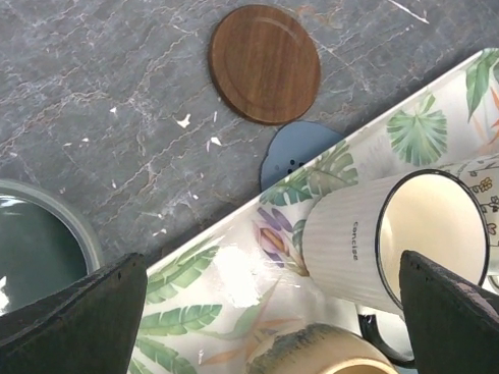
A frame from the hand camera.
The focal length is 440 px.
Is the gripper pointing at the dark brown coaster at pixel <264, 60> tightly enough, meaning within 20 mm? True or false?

False.

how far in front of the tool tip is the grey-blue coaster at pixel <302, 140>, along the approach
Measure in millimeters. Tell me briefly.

Estimated 174 mm.

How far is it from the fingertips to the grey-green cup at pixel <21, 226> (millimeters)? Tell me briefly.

That's about 182 mm.

